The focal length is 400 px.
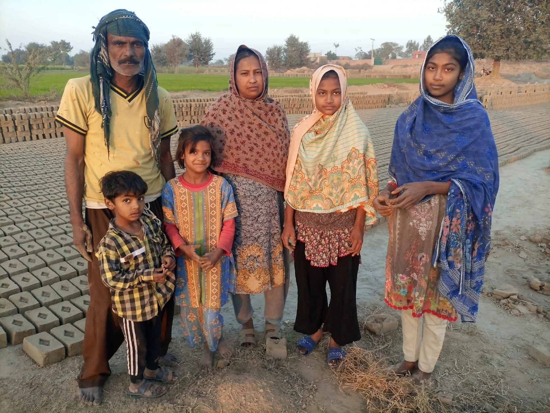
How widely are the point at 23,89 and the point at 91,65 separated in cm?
1454

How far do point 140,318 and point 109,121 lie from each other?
1044 millimetres

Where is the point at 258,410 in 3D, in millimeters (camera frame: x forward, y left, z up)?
(2145, 90, -1080)

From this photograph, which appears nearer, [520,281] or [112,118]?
[112,118]

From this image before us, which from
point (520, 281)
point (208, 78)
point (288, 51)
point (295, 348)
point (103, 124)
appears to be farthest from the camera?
point (288, 51)

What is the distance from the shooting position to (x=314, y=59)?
232 ft

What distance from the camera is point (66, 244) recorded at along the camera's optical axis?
384 cm

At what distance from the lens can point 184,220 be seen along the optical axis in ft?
7.75

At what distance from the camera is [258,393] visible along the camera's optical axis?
2232 millimetres

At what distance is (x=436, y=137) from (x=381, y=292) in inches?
74.6

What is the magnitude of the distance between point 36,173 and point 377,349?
5455 millimetres

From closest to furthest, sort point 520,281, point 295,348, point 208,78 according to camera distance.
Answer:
point 295,348, point 520,281, point 208,78

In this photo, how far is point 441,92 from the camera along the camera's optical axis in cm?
205

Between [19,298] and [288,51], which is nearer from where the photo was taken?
[19,298]

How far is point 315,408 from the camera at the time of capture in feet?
7.39

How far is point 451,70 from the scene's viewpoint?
6.61 ft

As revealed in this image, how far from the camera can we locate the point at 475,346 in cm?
285

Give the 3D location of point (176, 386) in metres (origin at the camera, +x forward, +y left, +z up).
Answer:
(2.40, 0.59, -1.07)

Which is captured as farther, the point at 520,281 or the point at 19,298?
the point at 520,281

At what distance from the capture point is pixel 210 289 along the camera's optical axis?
96.0 inches

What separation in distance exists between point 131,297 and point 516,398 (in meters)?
2.29

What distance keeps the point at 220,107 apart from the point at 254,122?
0.75ft

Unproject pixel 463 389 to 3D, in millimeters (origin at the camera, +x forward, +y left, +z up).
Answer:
(2445, -1141, -1108)
